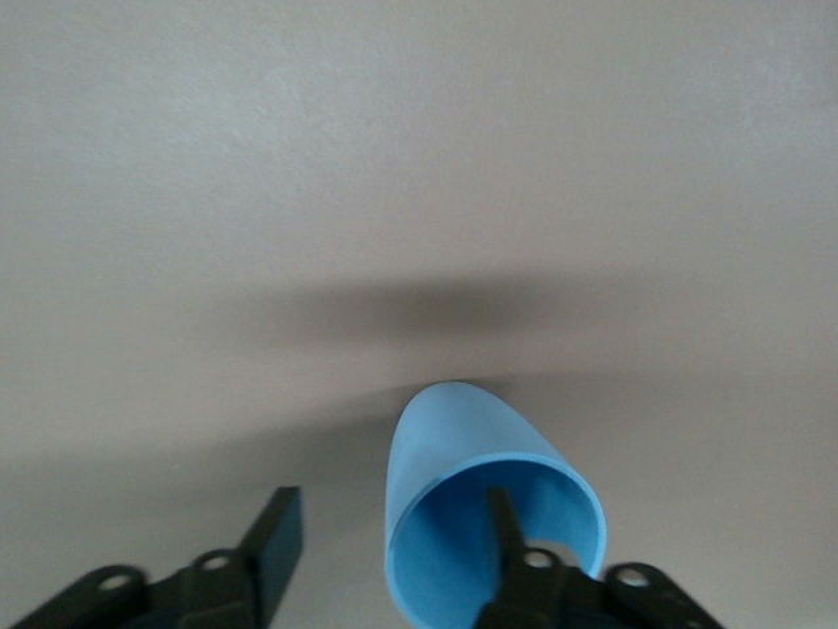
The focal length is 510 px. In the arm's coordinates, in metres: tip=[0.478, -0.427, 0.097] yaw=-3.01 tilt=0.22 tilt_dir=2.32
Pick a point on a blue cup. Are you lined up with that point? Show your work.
Blue cup: at (461, 444)
Spot straight below the gripper: (390, 503)
Offset right in the picture ≈ 0.027 m
Offset up in the picture ≈ 0.012 m
Picture right, in the arm's axes = (cos(yaw), sin(yaw)) = (cos(-3.01), sin(-3.01)) = (-0.991, -0.131)
Picture up, in the arm's axes = (-sin(yaw), cos(yaw)) = (0.131, -0.991)
Move = offset right * picture right + offset up * picture up = 0.027 * (-0.991, -0.131) + 0.012 * (0.131, -0.991) = (-0.025, -0.015) m
Goal = tip + move = (0.478, -0.427) + (-0.025, -0.015) = (0.453, -0.442) m
Distance to move = sqrt((-0.025)^2 + (-0.015)^2) = 0.029 m
Lined up (within 0.02 m)? 0.029 >= 0.02, so no
